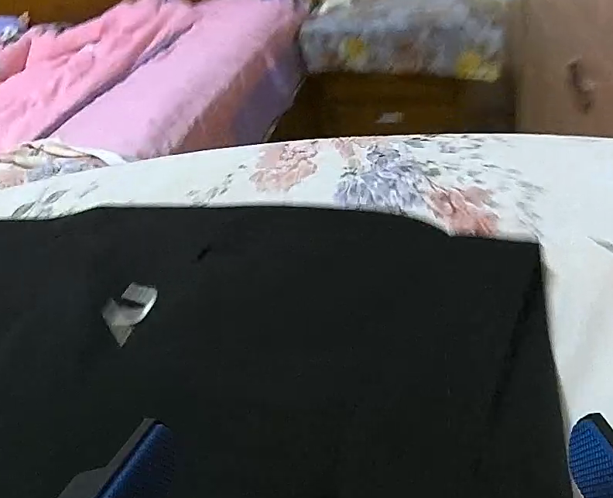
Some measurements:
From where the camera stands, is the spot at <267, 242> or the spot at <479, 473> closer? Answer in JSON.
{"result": "spot at <479, 473>"}
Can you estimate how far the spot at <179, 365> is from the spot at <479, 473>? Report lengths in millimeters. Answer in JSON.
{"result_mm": 139}
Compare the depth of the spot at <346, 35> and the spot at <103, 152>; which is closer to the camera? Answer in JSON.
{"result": "spot at <103, 152>"}
